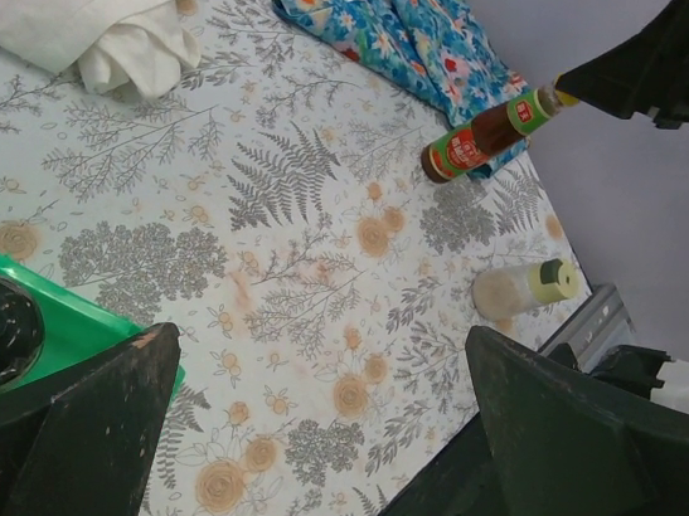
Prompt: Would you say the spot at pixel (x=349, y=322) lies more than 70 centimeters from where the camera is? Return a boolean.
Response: false

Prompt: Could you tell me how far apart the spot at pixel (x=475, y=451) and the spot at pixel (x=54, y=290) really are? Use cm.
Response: 46.2 centimeters

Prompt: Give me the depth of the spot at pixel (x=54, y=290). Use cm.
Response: Looks like 27.5 centimeters.

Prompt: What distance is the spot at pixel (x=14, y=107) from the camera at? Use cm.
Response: I'd estimate 36.3 centimeters.

